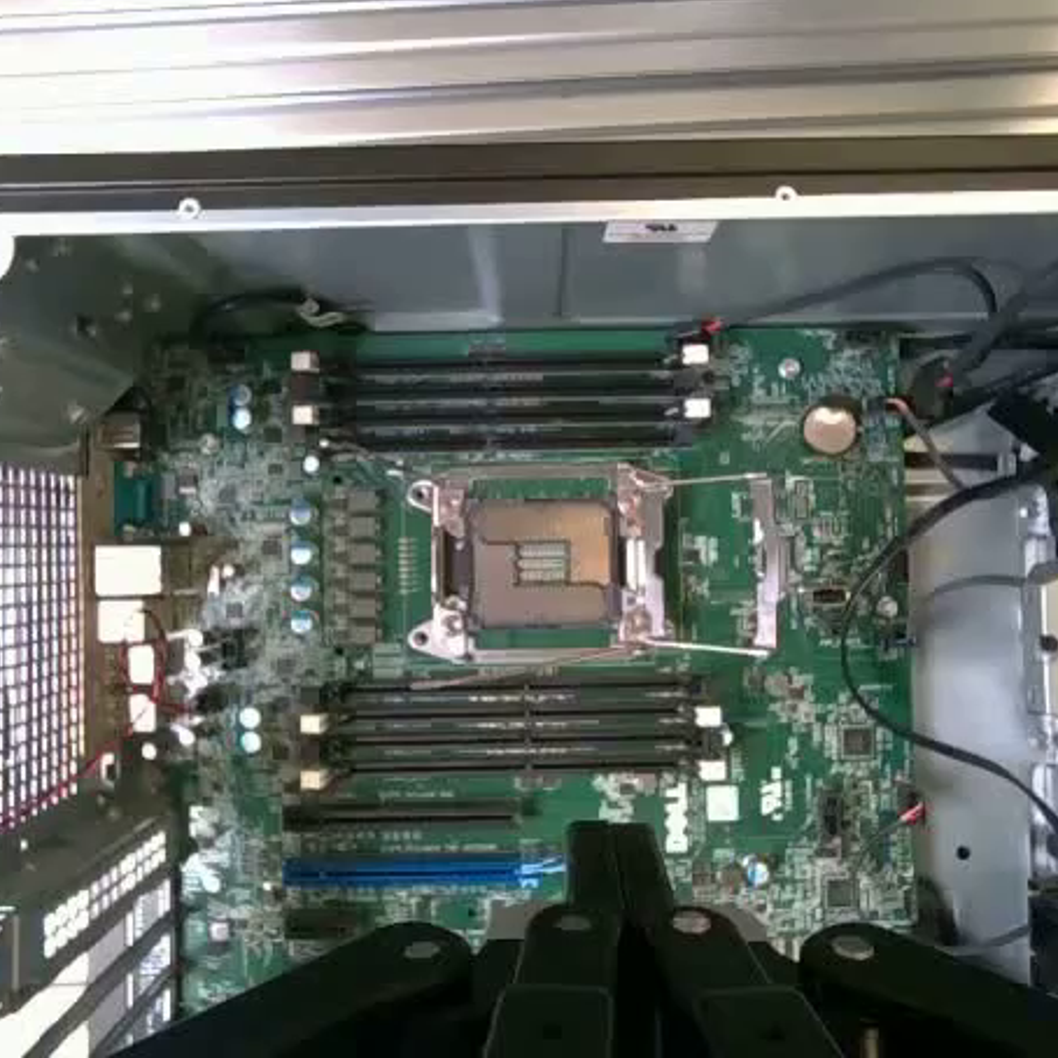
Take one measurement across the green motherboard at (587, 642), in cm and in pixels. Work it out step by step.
Real span ≈ 24.9 cm
Opposite edges: (198, 676), (834, 622)
Span in the image = √((834 − 198)² + (676 − 622)²) = 638 px
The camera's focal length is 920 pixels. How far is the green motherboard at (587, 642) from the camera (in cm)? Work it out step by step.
Depth = focal length × real span ÷ span in the image = 920 × 24.9 ÷ 638 = 35.9 cm
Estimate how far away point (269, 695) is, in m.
0.357
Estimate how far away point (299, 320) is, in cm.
34.4
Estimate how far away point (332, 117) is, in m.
0.382
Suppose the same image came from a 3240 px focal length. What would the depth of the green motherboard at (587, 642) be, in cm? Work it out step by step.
Depth = focal length × real span ÷ span in the image = 3240 × 24.9 ÷ 638 = 126.5 cm
